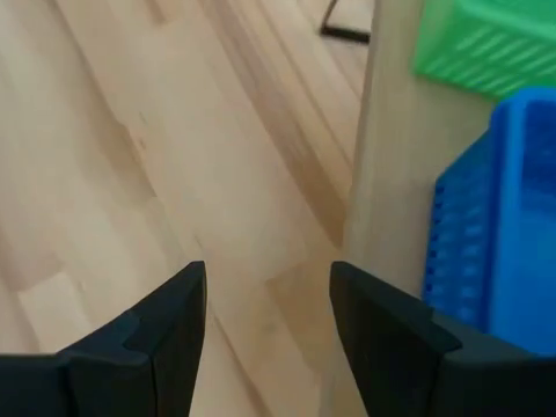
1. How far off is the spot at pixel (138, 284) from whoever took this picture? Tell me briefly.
Along the camera's viewing axis, the spot at pixel (138, 284) is 29.3 centimeters out.
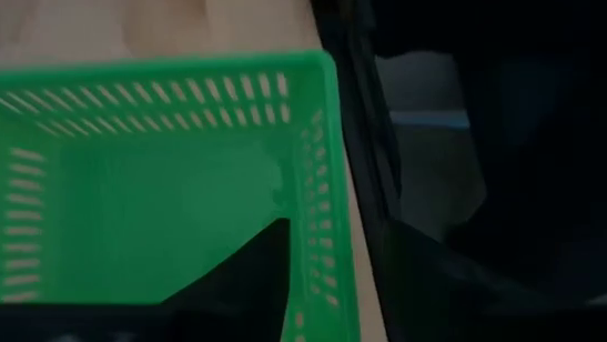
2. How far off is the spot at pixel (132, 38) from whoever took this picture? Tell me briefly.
Along the camera's viewing axis, the spot at pixel (132, 38) is 20.2 centimeters out.
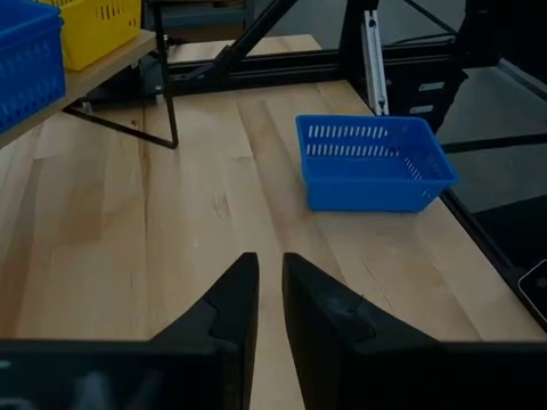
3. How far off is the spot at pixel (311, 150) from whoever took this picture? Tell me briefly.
Along the camera's viewing axis, the spot at pixel (311, 150) is 46.6 centimeters out.
